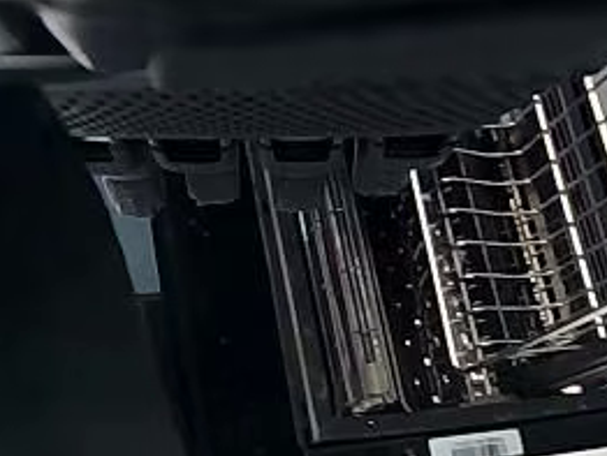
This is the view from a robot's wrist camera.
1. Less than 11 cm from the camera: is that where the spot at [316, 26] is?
Yep
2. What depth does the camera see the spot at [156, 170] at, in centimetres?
13.3 cm
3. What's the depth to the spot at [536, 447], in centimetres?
38.8 cm
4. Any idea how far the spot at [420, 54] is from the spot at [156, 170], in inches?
3.2 in
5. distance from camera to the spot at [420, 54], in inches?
2.4 in
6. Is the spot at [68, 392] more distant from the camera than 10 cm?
Nope
